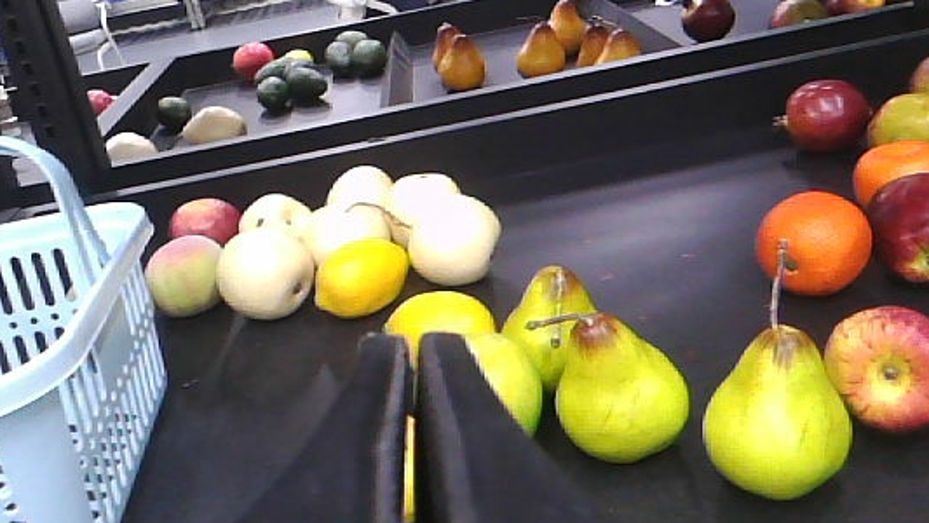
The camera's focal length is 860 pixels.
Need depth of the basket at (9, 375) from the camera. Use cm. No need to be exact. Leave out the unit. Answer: 44
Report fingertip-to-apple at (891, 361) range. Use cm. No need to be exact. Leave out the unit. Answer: 45
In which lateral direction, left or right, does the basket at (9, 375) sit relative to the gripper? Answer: left
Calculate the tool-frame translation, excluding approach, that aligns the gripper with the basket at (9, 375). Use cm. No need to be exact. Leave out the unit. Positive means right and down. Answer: -20, 18
